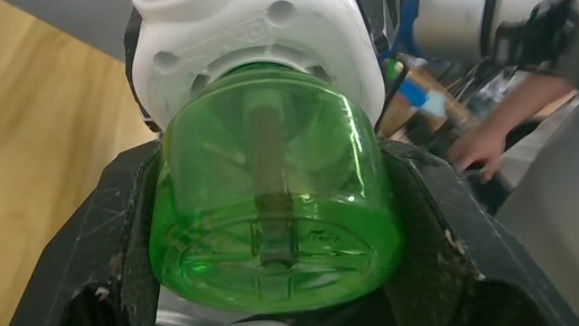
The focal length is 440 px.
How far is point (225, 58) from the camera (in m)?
0.09
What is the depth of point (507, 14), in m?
0.24
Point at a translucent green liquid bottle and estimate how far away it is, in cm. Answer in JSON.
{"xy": [274, 217], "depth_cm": 6.4}
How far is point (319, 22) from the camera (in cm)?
8.0
